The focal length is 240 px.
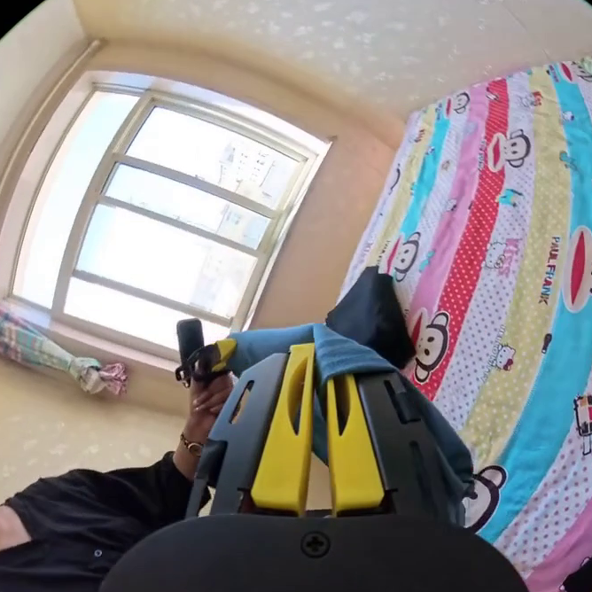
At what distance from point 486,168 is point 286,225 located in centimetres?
124.9

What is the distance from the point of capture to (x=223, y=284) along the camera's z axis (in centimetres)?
182.6

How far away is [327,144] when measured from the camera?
5.386 ft

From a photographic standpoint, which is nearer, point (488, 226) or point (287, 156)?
point (488, 226)

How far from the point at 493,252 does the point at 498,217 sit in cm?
12.5

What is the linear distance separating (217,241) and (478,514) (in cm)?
195.8

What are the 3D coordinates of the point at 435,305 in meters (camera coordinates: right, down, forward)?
(0.430, 0.013, 0.686)

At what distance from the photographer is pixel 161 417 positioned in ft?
4.800

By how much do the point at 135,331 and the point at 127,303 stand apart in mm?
217

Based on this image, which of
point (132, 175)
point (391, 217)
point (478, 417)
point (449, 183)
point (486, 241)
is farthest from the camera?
point (132, 175)

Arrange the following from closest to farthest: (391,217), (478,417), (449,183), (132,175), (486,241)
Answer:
(478,417) < (486,241) < (449,183) < (391,217) < (132,175)

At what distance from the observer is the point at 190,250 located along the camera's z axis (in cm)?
173.8

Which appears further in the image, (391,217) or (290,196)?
(290,196)

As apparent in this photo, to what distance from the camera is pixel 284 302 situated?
1.681 m

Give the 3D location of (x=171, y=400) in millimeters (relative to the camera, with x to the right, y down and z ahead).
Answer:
(-936, 715, 1566)

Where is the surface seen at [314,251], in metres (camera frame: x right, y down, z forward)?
(0.121, -0.309, 1.690)

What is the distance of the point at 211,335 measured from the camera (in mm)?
1821

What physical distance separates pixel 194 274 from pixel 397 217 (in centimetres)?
140.8

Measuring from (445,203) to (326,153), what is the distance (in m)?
1.113

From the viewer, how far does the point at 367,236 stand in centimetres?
122.7

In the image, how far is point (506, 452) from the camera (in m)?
0.314

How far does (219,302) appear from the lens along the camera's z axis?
1.834 meters

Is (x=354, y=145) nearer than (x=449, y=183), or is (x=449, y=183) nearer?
(x=449, y=183)
